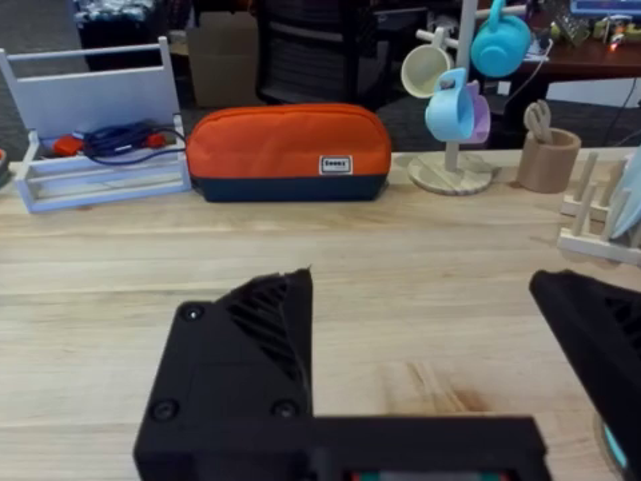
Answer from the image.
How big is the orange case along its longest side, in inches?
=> 9.1
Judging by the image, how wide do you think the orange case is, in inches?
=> 4.1
